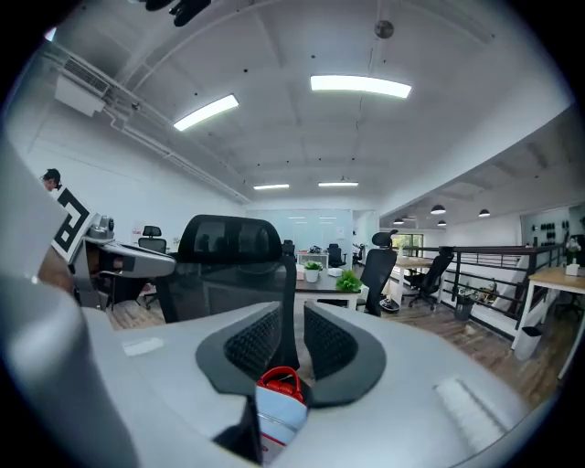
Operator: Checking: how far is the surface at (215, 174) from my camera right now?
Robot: 366 centimetres.
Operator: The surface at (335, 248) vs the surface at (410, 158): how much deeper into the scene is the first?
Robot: 216 centimetres.
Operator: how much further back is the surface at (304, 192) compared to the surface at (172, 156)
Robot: 317 centimetres.
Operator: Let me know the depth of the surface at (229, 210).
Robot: 498 centimetres.
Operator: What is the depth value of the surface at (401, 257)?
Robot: 254 centimetres.
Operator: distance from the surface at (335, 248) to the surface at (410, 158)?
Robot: 349 centimetres.
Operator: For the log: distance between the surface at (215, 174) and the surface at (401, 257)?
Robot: 536 centimetres.
